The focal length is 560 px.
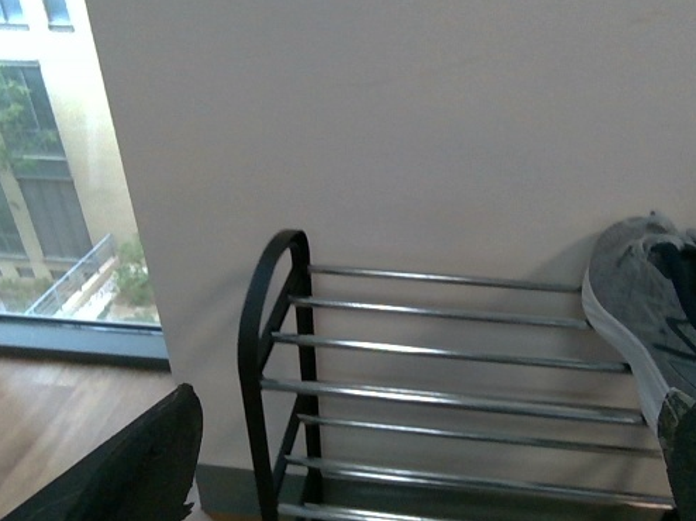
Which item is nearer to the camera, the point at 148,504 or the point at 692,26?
the point at 148,504

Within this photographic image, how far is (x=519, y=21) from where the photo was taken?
17.87 inches

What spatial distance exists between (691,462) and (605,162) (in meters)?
0.462

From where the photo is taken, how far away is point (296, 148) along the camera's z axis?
1.756 ft

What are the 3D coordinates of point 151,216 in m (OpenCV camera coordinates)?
(-0.204, -0.046, 0.597)

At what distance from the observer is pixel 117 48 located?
519 mm

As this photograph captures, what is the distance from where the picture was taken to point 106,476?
0.246ft

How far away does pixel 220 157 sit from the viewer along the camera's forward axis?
1.811 feet

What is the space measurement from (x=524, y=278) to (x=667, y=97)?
0.201m

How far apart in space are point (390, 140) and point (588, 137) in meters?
0.174

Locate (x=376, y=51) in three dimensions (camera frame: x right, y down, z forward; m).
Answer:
(0.025, -0.176, 0.482)

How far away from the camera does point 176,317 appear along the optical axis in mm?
654

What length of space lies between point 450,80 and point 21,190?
0.934m

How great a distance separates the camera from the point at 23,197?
1106 millimetres

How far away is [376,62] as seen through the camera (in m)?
0.486

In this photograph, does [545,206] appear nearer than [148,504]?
No
